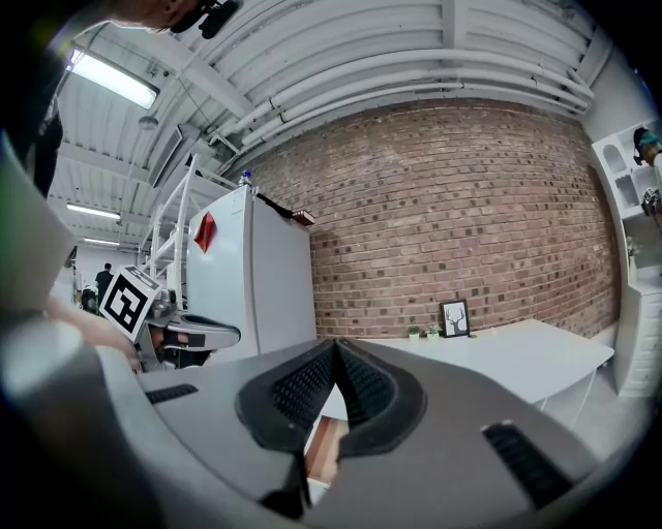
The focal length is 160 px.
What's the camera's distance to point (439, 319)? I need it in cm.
Roughly 78.2cm from the viewpoint.
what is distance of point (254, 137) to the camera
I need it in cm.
Roughly 113.6cm from the viewpoint.
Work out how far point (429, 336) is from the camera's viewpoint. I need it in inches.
About 28.8in from the camera.
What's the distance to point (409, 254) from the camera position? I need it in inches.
I'd say 34.2in.
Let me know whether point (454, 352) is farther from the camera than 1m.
No.
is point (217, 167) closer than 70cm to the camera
No.
